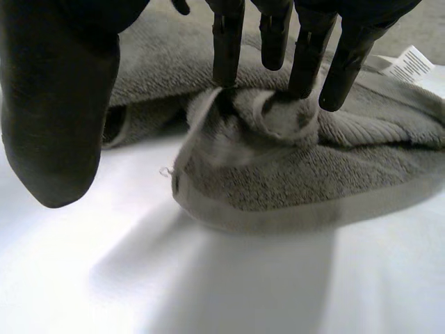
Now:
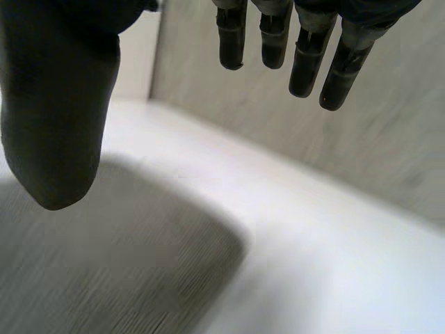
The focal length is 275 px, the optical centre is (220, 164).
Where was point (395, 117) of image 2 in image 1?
out of view
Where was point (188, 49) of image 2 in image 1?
out of view
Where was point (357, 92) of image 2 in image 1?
out of view
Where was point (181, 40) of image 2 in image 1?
out of view
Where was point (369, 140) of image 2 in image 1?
out of view
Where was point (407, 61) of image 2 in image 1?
out of view
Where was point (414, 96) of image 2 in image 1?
out of view
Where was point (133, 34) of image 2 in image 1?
out of view
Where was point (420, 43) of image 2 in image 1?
out of view
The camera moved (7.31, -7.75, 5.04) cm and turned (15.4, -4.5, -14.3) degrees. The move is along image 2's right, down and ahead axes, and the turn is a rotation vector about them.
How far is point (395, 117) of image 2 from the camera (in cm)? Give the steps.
Match in image 1: out of view, so can't triangulate
Depth by eye: about 53.3 cm
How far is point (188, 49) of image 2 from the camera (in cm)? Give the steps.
Match in image 1: out of view, so can't triangulate
Depth by eye: about 81.6 cm
